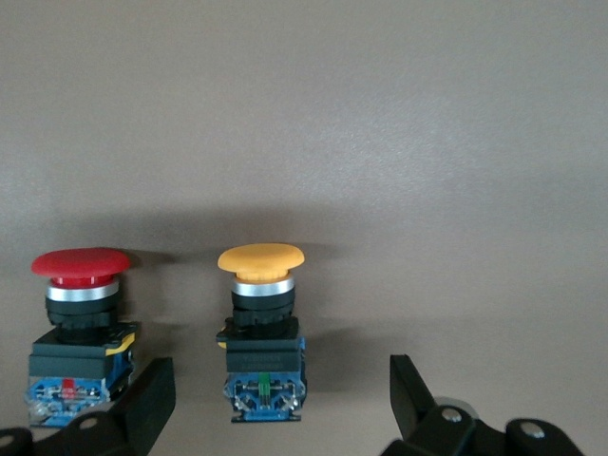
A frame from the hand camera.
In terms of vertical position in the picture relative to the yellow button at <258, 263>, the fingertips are further down.
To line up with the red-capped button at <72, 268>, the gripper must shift left.
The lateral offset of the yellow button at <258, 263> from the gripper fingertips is 1 centimeter left.
